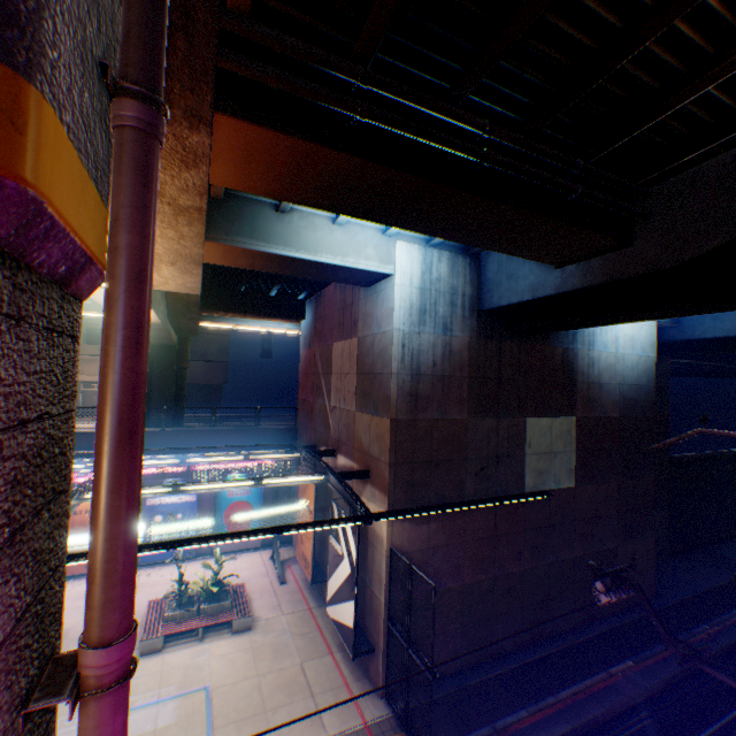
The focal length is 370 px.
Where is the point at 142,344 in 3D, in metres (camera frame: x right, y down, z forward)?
(-1.12, -0.12, 1.83)

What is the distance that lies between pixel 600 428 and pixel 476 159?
1491cm

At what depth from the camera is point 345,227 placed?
462 inches

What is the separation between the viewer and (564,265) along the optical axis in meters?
10.8

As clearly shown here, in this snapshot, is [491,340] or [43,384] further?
[491,340]

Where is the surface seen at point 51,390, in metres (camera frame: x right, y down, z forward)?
(-1.44, 0.10, 1.67)

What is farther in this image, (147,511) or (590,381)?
(147,511)

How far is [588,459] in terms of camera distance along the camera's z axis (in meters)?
16.5

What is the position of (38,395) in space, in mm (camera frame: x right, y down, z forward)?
(-1377, 113, 1538)

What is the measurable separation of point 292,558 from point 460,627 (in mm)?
10891

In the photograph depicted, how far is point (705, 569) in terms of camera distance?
21375mm

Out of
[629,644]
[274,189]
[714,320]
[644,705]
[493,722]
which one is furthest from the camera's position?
[714,320]

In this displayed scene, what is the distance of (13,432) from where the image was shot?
1.34 meters

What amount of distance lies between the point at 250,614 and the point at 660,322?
24.1 meters

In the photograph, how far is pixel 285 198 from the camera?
7410 millimetres

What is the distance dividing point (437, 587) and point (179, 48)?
586 inches

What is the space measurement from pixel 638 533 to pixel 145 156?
2340 centimetres

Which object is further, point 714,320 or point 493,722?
point 714,320

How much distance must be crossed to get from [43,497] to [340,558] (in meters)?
13.3

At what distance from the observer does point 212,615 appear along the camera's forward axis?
581 inches

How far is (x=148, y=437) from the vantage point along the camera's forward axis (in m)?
19.6

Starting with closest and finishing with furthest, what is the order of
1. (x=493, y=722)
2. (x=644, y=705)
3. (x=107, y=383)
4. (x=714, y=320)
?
1. (x=107, y=383)
2. (x=493, y=722)
3. (x=644, y=705)
4. (x=714, y=320)

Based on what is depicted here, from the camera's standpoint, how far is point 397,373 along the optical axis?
1239cm
